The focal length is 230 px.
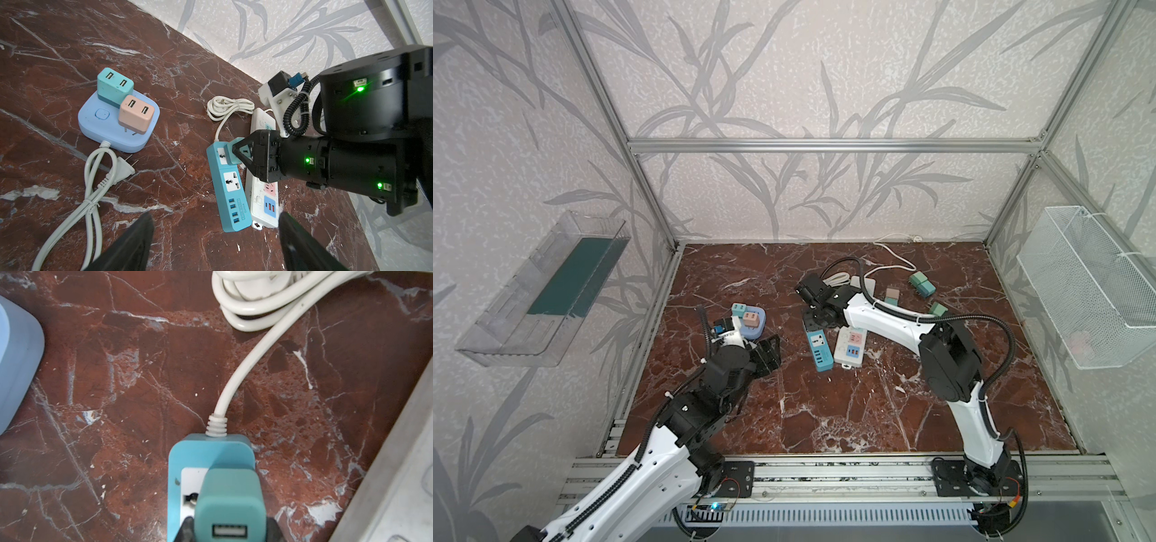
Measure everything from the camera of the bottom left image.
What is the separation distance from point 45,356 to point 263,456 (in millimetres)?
173

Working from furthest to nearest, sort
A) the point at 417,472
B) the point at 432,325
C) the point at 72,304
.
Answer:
the point at 72,304
the point at 432,325
the point at 417,472

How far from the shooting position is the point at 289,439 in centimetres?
15.6

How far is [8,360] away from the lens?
0.489 feet

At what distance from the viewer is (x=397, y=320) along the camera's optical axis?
5.86 inches

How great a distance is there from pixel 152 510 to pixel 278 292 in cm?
15.6

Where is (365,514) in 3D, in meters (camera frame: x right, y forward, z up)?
(0.086, 0.130, -0.058)

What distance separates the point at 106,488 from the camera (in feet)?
0.551

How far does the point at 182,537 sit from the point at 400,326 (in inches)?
7.02

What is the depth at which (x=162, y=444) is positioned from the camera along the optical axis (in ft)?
0.539

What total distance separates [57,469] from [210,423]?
118 mm

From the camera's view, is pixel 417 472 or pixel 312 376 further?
pixel 312 376

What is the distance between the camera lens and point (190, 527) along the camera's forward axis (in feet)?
0.287

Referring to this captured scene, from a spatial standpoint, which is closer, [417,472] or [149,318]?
[417,472]

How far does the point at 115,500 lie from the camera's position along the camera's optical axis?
167 millimetres

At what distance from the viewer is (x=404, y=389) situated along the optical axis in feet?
0.487

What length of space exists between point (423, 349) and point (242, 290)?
0.421 feet

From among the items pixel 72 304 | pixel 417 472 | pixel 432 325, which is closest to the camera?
pixel 417 472

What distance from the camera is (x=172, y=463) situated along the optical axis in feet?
0.432

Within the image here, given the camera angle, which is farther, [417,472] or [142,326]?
[142,326]

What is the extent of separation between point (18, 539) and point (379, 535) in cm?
23.6

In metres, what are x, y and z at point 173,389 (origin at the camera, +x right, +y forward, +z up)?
(-0.030, 0.164, 0.011)

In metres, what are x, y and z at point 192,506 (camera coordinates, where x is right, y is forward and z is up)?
(-0.013, 0.130, -0.052)
